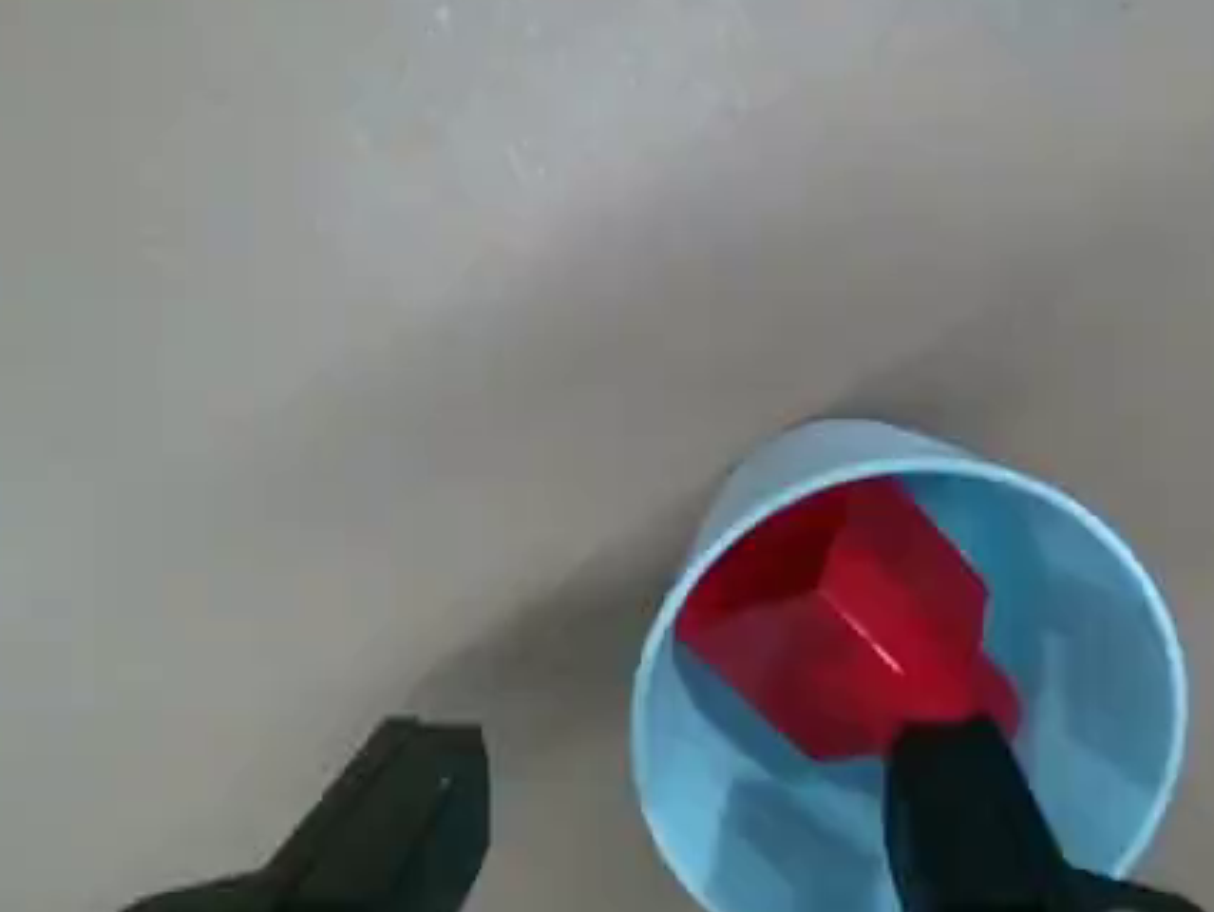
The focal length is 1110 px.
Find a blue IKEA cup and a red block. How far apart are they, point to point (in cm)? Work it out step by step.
Blue IKEA cup: pixel (770, 833), depth ~ 17.3 cm
Red block: pixel (842, 617), depth ~ 15.8 cm
Difference in the image plane ~ 3.8 cm
Depth difference = 17.3 - 15.8 = 1.5 cm
Total distance = sqrt(difference in the image plane**2 + depth difference**2) = sqrt(3.8**2 + 1.5**2) = 4.1 cm
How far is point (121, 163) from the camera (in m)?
0.209
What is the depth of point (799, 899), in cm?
16.5
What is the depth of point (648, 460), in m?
0.224
